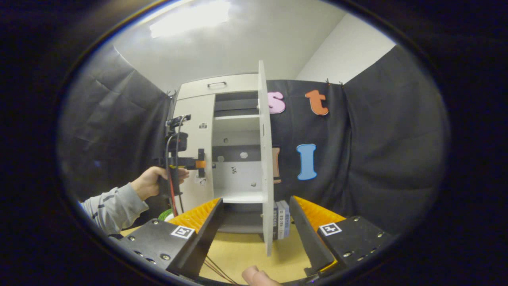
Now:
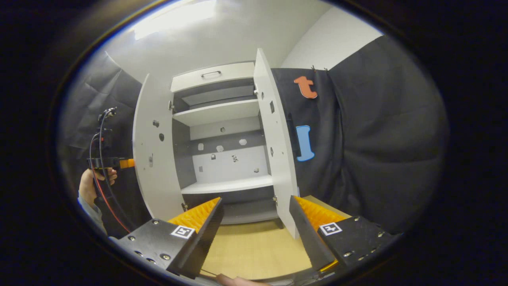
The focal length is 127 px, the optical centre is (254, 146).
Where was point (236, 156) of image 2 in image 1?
[236, 168]
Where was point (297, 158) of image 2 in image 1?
[297, 176]
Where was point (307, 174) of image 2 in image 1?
[306, 194]
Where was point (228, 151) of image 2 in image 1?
[229, 163]
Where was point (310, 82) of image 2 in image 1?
[322, 97]
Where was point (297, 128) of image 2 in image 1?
[302, 146]
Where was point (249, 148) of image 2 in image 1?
[249, 162]
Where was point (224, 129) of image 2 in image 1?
[227, 140]
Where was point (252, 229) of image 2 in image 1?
[236, 240]
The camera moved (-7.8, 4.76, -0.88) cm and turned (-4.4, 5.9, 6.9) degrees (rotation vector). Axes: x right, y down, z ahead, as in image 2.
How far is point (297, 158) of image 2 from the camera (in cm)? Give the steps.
Same point in image 1: (297, 176)
Lens distortion: too large to triangulate
Depth by eye ≈ 96.5 cm
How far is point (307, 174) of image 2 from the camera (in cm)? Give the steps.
Same point in image 1: (306, 194)
Lens distortion: too large to triangulate
Depth by eye ≈ 97.9 cm
